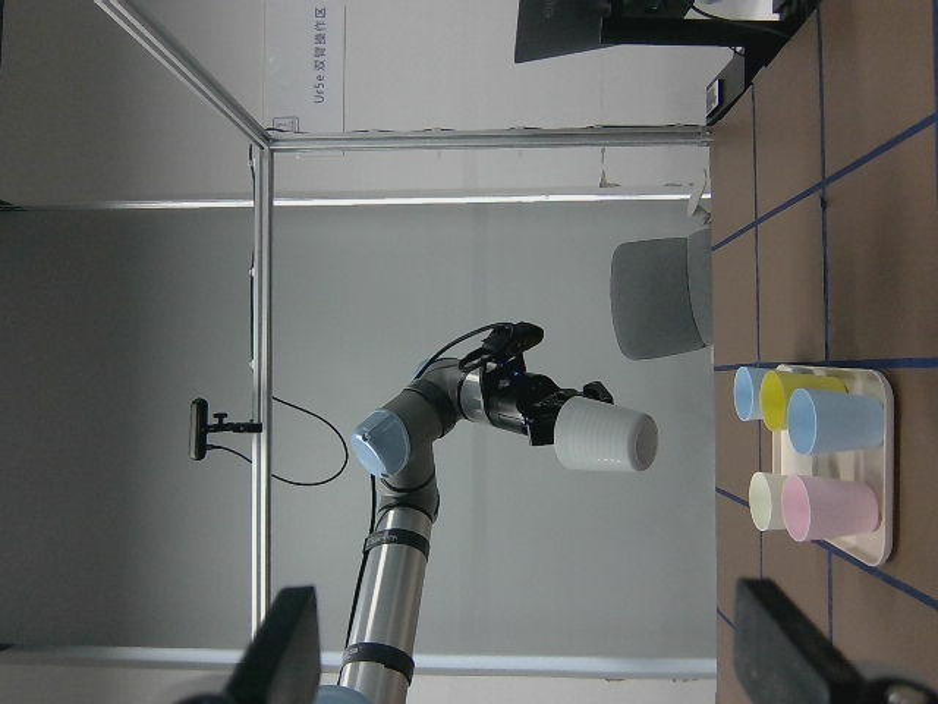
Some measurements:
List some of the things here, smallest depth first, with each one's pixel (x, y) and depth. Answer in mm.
1. blue cup: [820, 421], 737 mm
2. pink cup: [814, 508], 757 mm
3. beige plastic tray: [874, 467], 764 mm
4. yellow cup: [777, 387], 848 mm
5. blue cup: [748, 380], 948 mm
6. gray chair: [661, 294], 2153 mm

